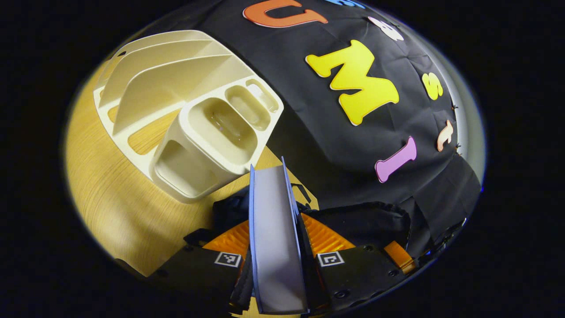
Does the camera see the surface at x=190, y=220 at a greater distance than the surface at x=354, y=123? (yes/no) No.
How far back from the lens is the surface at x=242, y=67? 217mm.
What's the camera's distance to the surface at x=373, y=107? 436mm.
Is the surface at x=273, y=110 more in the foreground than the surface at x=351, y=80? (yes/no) Yes.
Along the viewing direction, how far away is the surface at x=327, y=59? 348mm.
